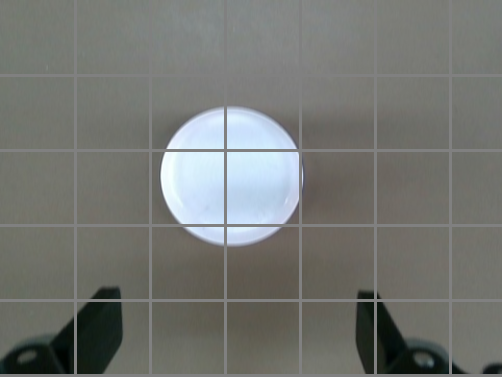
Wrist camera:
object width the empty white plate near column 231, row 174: 19 centimeters
